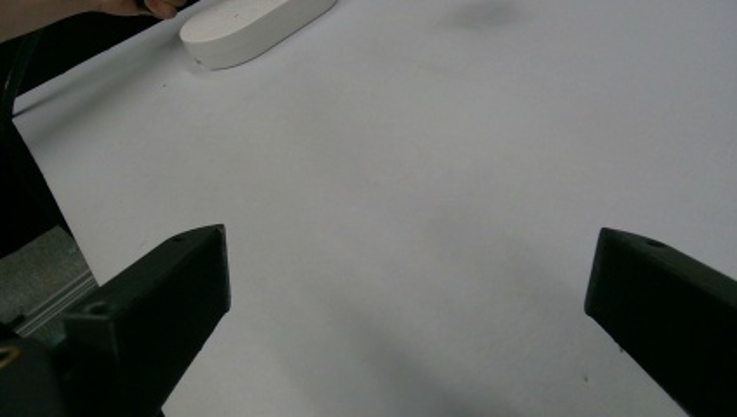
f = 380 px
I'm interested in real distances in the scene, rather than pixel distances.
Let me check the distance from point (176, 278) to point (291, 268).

approximately 12.3 cm

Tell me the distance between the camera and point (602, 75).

approximately 22.1 cm

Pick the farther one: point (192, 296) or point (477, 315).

point (477, 315)

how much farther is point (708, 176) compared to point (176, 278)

approximately 9.1 cm

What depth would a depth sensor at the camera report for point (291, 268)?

approximately 19.5 cm

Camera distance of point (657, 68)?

approximately 21.2 cm

